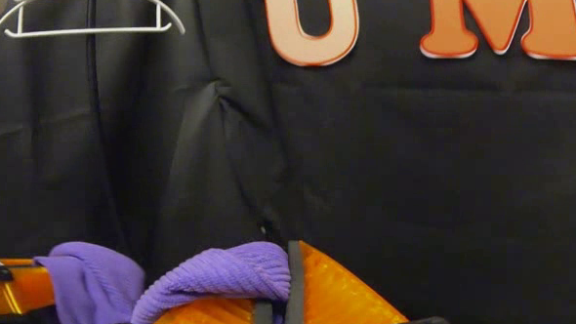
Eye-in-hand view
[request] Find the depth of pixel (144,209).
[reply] 37.4 in
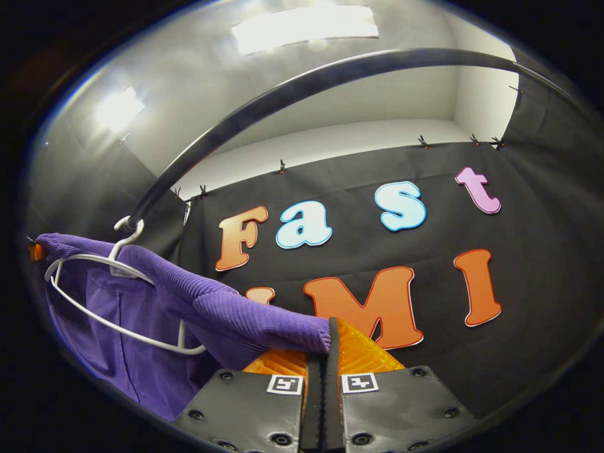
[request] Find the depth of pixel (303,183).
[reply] 33.1 in
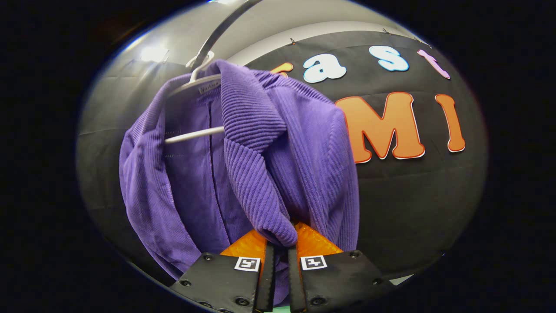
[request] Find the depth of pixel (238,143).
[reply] 3.8 in
